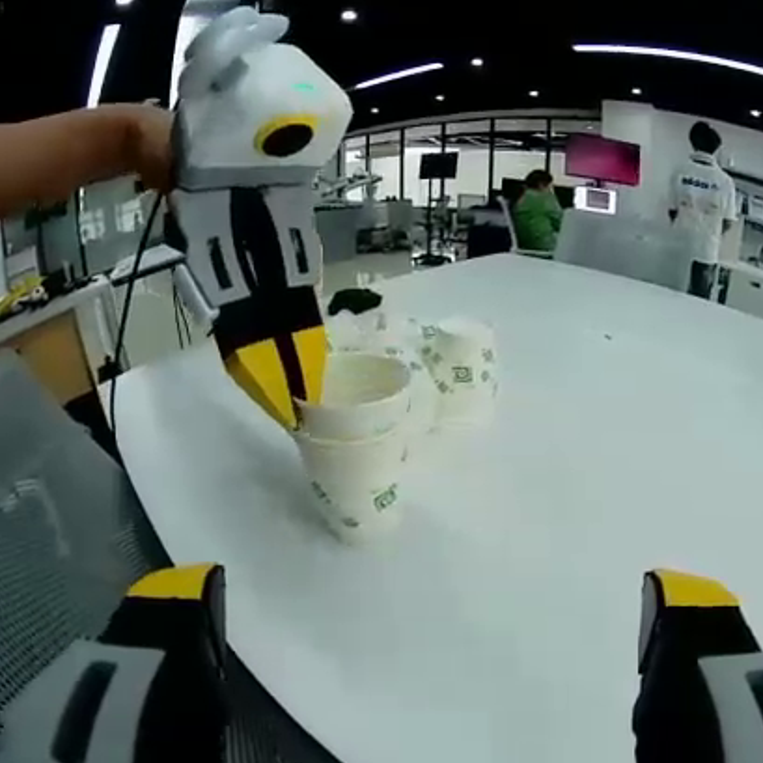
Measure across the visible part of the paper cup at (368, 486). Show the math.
Real span ≈ 5.1 cm
Edge pixels: (312, 488), (400, 485)
Span in the image = √((400 - 312)² + (488 - 485)²) = 88 px
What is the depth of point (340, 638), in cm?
17.4
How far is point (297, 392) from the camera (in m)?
0.187
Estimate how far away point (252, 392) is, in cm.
17.5
